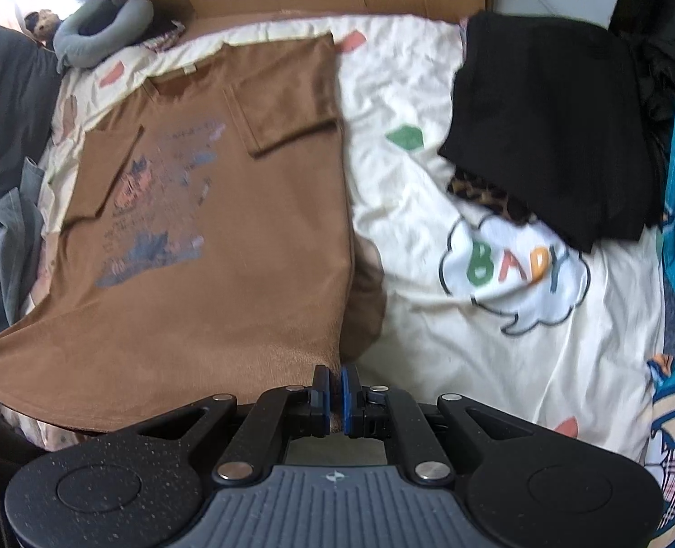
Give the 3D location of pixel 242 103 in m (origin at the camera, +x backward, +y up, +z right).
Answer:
(-0.479, 0.278, -0.152)

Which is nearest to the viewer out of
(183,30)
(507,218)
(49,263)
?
(507,218)

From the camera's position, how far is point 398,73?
441 mm

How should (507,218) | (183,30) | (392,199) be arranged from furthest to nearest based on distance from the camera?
(183,30), (392,199), (507,218)

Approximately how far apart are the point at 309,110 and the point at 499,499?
48.5cm

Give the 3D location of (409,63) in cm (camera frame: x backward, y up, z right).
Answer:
(-44.3, 33.0, 11.2)

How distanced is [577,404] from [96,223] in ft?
2.451

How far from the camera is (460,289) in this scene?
1.068 feet

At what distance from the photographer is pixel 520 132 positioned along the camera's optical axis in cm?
30.0

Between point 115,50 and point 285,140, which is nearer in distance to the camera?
point 285,140

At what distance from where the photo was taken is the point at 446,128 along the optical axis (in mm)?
394

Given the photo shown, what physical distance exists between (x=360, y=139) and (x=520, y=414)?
0.378m

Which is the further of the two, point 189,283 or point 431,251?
point 189,283

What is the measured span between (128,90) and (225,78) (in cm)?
29.9

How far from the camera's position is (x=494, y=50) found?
0.298 metres

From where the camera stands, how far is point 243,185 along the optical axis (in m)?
0.429

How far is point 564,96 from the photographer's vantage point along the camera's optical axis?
276mm

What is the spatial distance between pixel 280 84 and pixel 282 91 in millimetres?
19

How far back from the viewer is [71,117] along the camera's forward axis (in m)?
0.604

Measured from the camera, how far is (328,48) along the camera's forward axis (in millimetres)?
472

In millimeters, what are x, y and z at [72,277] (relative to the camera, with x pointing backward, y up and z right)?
(-462, 0, -472)

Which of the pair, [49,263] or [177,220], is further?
[49,263]

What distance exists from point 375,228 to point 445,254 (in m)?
0.080
